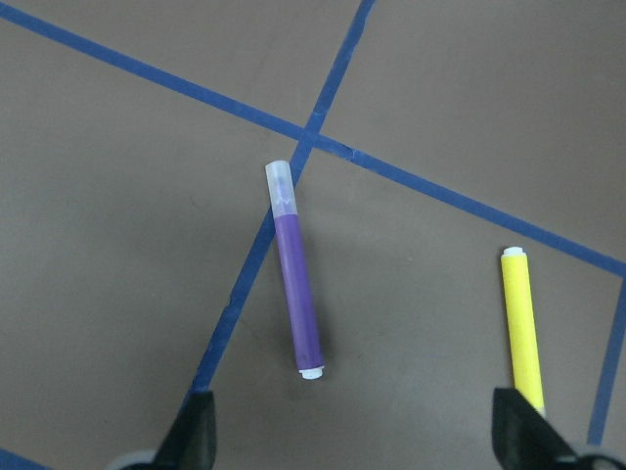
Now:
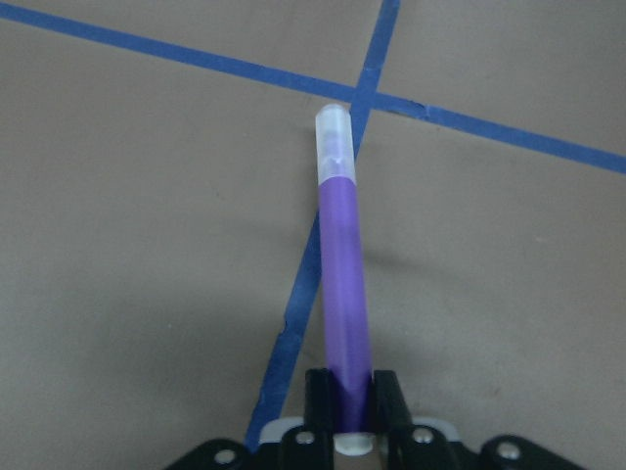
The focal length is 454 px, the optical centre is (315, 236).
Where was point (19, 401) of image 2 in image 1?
out of view
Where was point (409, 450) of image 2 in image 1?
on the gripper
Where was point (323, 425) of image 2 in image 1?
on the gripper
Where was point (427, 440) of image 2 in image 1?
on the gripper
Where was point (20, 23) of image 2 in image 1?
out of view
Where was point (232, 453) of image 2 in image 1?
on the gripper
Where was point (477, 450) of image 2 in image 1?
on the gripper
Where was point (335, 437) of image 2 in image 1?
on the gripper
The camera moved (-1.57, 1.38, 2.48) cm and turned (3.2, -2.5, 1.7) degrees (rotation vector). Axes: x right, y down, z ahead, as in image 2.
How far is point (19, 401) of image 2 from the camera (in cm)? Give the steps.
Same point in image 1: out of view, so can't triangulate
Depth by eye ≈ 16.8 cm
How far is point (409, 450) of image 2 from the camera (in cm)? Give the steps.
Same point in image 1: it moves with the camera, so can't triangulate
Depth by eye ≈ 10.4 cm
